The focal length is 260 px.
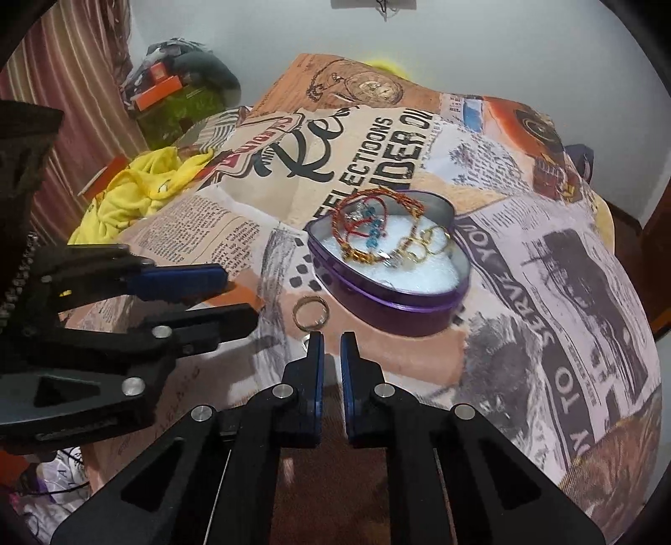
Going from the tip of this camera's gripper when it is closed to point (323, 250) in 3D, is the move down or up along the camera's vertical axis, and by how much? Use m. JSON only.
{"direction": "up", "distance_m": 0.051}

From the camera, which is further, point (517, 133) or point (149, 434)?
point (517, 133)

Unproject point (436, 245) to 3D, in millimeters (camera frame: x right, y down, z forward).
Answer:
(68, -20, 151)

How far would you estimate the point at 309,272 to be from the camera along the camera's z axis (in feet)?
0.590

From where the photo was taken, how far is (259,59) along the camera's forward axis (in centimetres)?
108.2

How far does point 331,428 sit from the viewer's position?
0.111 m

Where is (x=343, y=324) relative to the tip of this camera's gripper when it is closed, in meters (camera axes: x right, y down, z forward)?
(0.008, -0.009, 0.018)

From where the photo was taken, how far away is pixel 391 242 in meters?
0.159

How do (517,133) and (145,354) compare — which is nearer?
(145,354)

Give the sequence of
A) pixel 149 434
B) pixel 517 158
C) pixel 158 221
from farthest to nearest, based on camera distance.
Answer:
pixel 517 158 → pixel 158 221 → pixel 149 434

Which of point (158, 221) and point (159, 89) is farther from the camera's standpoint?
point (159, 89)

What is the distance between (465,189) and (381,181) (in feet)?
0.276

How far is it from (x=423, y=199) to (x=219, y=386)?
0.175 meters

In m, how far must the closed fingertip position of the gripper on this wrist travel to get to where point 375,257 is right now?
0.060

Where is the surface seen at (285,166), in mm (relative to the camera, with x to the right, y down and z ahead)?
(-44, -119, 258)

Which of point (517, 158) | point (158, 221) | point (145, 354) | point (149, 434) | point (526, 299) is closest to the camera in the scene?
point (145, 354)

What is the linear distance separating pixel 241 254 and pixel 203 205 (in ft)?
0.217

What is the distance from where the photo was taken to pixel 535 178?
245 millimetres

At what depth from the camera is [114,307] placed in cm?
14.7

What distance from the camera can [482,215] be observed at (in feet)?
0.630

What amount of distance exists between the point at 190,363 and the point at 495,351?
163mm

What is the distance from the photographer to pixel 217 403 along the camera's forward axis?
0.356 feet

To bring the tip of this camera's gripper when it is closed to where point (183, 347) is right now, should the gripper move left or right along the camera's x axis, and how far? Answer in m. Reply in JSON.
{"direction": "left", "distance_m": 0.058}

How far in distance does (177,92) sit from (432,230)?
5.249 ft

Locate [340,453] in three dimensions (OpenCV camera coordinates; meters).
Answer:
(0.006, 0.084, 0.102)

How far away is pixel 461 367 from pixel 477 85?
55.93 inches

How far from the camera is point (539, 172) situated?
252 millimetres
